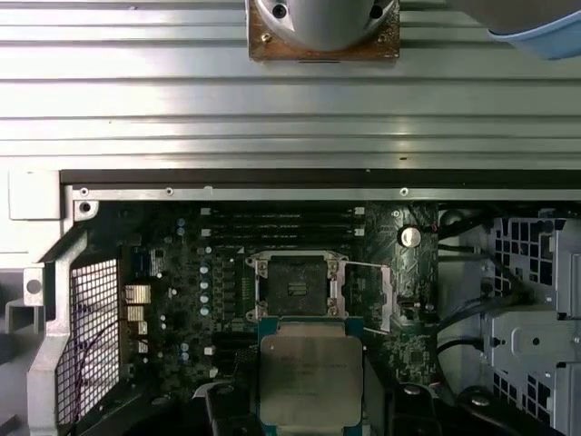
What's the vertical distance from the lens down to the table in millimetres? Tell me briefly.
It's 381 millimeters up.
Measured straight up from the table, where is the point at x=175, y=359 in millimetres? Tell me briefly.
Its height is 17 millimeters.
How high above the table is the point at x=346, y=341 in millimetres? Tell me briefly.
Its height is 232 millimeters.
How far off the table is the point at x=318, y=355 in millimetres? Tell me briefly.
It's 231 millimeters up.
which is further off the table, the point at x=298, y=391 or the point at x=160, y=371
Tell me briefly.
It's the point at x=298, y=391.
